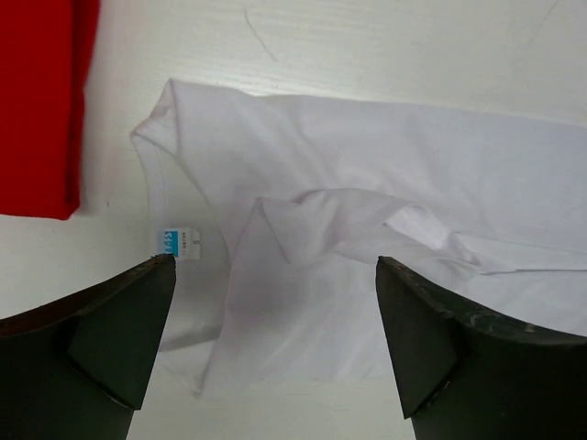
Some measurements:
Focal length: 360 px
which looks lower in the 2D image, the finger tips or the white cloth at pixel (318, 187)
The finger tips.
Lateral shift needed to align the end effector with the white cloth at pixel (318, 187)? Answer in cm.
Right: 2.9 cm.
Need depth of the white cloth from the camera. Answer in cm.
27.6 cm.
